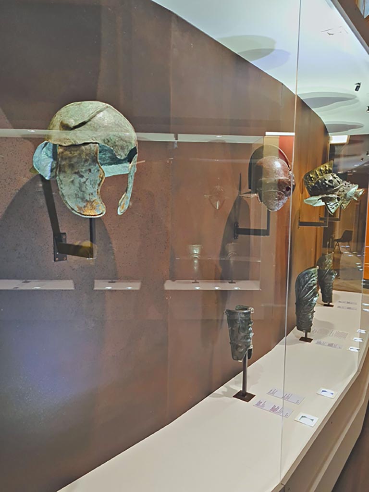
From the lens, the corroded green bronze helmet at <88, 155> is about one hundred fifteen centimetres away.
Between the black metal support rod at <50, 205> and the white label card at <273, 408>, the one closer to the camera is the black metal support rod.
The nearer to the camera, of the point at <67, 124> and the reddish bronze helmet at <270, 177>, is the point at <67, 124>.
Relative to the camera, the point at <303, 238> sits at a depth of two hundred forty-three centimetres.
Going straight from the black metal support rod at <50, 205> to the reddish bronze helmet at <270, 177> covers ninety-five centimetres.
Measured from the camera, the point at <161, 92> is one hundred fifty-six centimetres away.
